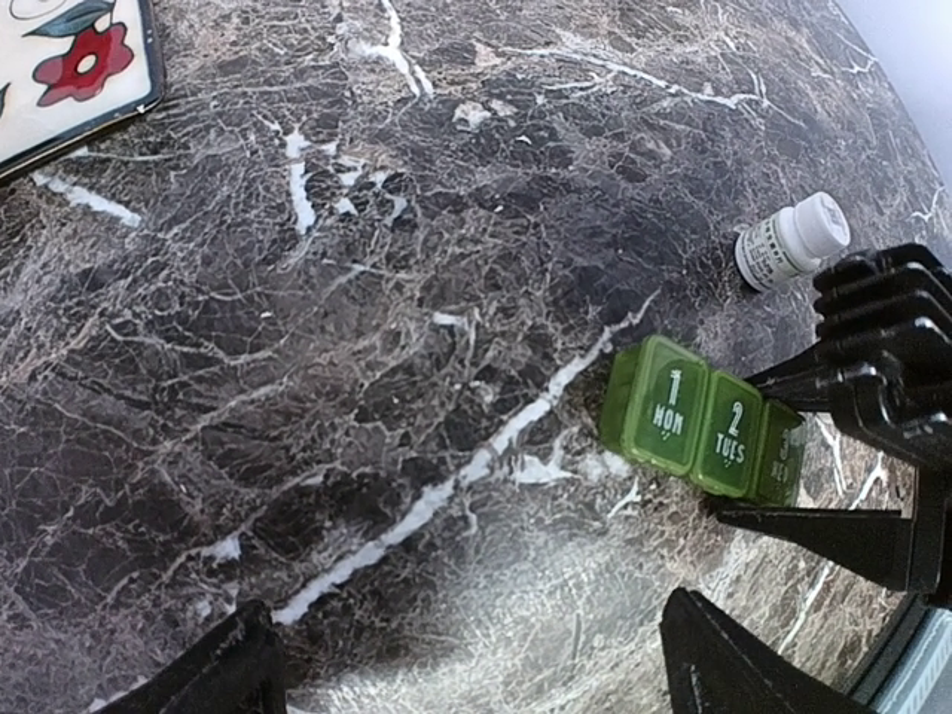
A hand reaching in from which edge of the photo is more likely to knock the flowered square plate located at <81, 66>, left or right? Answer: left
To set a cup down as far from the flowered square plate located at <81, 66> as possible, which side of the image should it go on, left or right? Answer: right
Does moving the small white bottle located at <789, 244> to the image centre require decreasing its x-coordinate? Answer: yes
